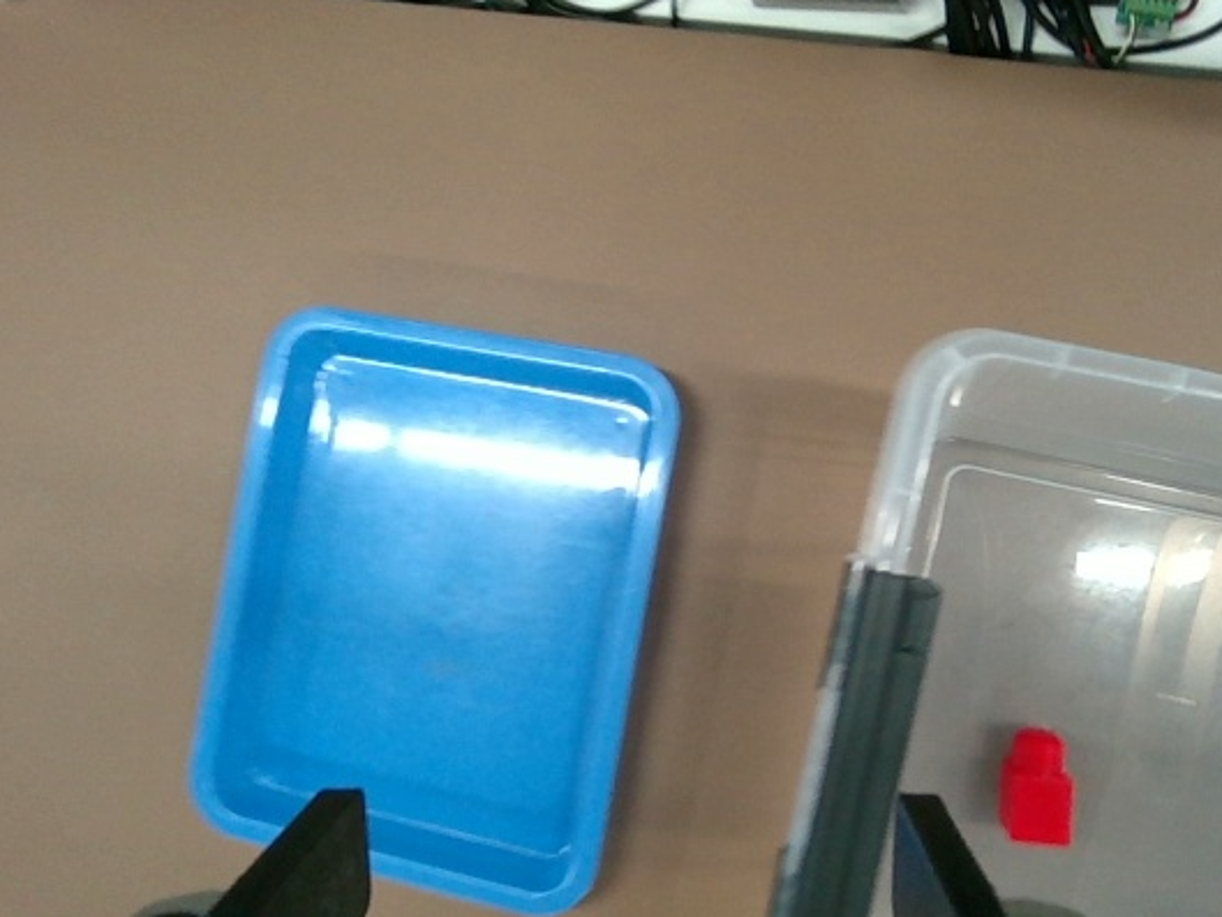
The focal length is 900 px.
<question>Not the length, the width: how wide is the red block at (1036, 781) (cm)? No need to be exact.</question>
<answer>4</answer>
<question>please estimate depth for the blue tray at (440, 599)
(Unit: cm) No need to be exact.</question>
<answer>56</answer>
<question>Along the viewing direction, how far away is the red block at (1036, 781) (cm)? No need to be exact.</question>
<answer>46</answer>
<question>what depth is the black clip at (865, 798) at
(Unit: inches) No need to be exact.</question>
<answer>14</answer>
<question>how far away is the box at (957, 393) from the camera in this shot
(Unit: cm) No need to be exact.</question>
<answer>37</answer>
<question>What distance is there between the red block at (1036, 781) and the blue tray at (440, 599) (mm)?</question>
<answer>358</answer>
